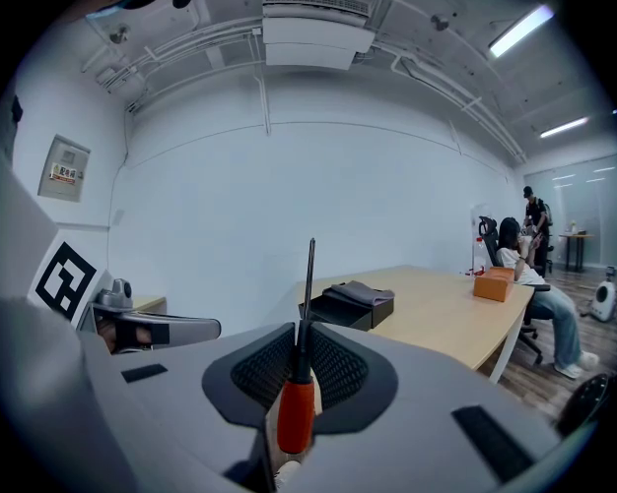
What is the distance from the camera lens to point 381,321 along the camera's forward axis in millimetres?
421

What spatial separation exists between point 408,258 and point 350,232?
0.607 metres

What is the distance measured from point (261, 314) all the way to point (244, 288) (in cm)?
23.5

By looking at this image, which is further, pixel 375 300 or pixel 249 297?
pixel 249 297

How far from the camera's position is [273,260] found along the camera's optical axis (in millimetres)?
1060

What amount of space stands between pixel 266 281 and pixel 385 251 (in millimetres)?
977

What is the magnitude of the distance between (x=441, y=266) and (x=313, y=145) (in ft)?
5.511

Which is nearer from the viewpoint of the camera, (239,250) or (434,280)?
(434,280)

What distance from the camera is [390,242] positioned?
3.790 ft

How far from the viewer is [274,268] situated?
1.061m

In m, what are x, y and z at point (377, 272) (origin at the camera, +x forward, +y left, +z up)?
(1.055, -0.516, -0.193)

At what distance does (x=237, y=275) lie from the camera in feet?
3.387

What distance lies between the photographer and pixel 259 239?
1.047 m

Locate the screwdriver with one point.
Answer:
[296, 412]

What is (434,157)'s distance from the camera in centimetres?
121.7

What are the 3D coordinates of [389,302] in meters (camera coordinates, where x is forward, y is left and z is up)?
(0.431, -0.264, -0.182)

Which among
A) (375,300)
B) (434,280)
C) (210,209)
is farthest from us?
(210,209)

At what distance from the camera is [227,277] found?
102.5 cm
